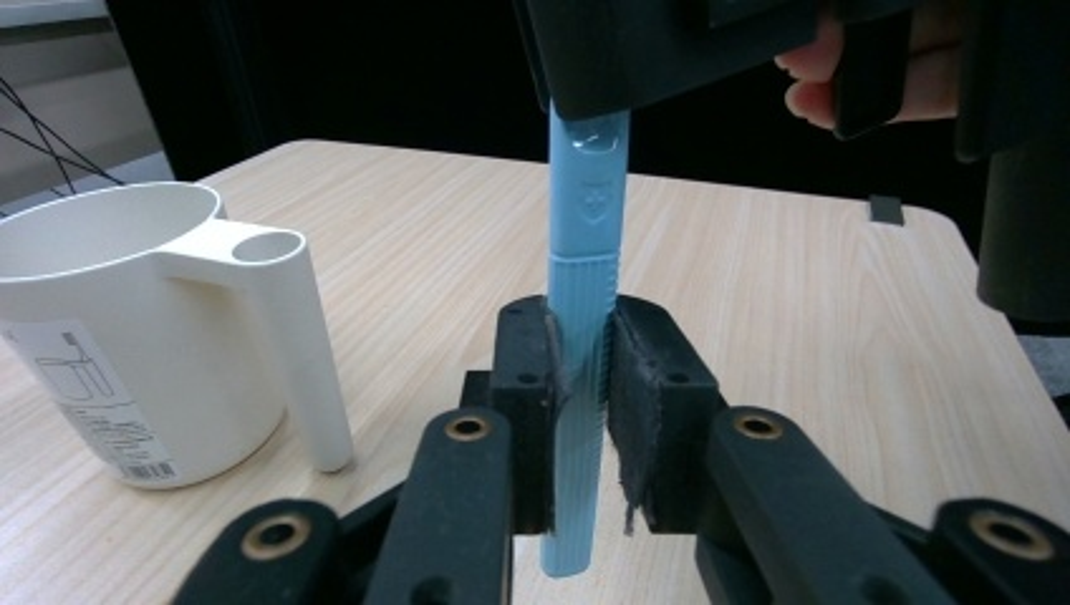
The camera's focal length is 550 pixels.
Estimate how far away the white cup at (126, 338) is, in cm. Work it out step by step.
Actual span ~ 9.2 cm
Edges: (15, 350), (321, 318)
Apparent span = sqrt((321 - 15)**2 + (350 - 318)**2) = 308 px
Distance = focal length * actual span / apparent span = 550 * 9.2 / 308 = 16.4 cm
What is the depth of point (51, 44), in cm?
126.2
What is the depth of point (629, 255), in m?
0.36
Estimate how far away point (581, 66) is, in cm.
7.8
